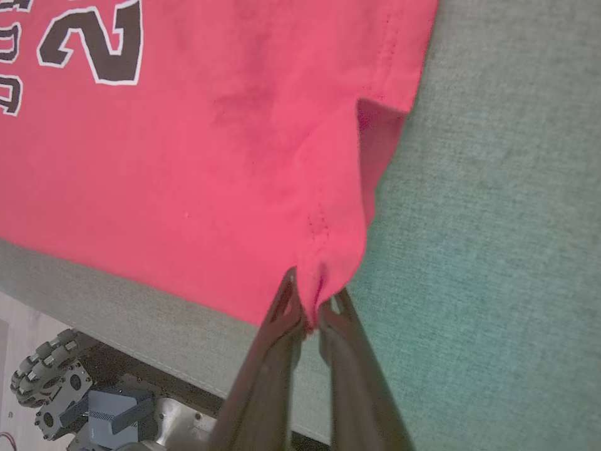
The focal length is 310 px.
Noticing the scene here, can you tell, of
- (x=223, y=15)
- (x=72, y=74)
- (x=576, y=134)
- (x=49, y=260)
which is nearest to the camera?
(x=576, y=134)

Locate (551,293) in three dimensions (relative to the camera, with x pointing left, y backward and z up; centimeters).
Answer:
(-9.5, -11.1, -2.6)

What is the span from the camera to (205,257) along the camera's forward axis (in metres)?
0.153

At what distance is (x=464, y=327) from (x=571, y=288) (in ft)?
0.135

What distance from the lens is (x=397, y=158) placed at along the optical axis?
0.418 ft

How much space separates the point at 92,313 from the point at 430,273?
0.716 ft

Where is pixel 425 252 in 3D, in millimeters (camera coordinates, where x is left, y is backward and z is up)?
(-52, -125, -11)

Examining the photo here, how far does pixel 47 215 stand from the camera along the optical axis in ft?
0.621

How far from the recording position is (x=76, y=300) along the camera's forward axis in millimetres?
214

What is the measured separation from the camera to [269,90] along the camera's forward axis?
141mm

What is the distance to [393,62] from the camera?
124 mm

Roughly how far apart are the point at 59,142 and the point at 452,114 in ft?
0.680

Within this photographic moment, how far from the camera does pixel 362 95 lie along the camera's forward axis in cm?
12.6

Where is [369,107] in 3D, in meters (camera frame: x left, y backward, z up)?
(-0.027, -0.124, 0.046)

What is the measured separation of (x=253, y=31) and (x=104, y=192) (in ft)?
0.375

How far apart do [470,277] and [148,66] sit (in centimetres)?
18.2

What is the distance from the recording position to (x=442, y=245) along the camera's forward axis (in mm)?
123

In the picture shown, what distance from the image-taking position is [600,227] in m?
0.105

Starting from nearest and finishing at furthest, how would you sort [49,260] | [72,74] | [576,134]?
[576,134] < [72,74] < [49,260]

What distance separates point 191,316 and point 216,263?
4.6 cm

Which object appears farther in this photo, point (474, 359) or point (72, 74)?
point (72, 74)

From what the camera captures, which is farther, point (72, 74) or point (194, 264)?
point (72, 74)

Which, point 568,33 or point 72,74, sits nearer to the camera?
point 568,33
